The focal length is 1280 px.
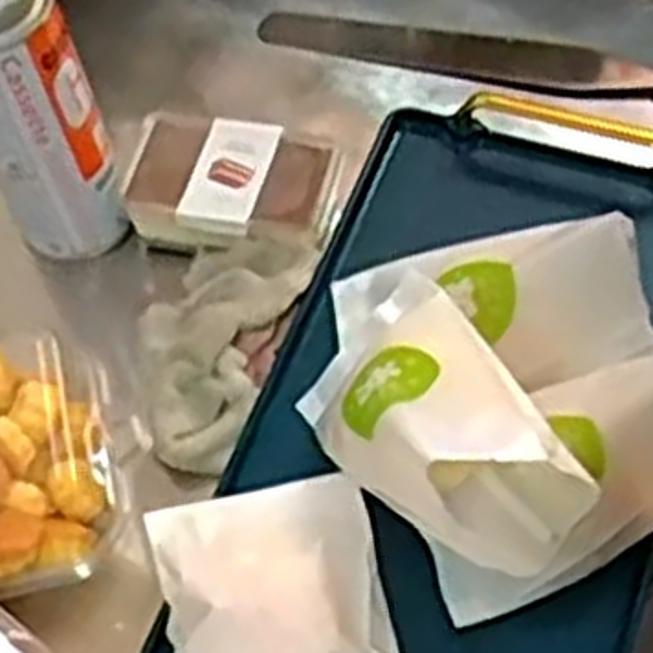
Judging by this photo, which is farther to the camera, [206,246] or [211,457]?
[206,246]

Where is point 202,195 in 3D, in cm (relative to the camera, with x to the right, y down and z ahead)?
(-6.6, -7.0, 71.3)

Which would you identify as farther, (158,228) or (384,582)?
(158,228)

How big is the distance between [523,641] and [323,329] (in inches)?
8.03

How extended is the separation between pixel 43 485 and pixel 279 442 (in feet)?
0.38

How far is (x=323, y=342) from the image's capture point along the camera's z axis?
0.69 m

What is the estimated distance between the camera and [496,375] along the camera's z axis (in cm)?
58.5

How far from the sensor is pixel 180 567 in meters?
0.58

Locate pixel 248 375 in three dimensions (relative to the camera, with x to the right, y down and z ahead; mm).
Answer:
(-40, 26, 667)

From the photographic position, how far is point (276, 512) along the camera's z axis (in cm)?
60.4

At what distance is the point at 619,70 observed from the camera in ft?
2.59

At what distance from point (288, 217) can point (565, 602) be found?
10.15 inches

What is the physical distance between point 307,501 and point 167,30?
34.2 centimetres

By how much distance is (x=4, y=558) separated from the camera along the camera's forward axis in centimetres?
59.8

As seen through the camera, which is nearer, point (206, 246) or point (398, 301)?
point (398, 301)

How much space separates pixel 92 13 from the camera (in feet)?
3.18

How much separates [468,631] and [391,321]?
0.527ft

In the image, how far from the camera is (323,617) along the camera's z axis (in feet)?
1.84

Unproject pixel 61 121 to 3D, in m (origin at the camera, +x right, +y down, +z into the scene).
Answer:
(-0.133, -0.102, 0.676)

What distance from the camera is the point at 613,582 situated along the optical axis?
58.9cm

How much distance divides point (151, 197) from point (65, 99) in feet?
0.23
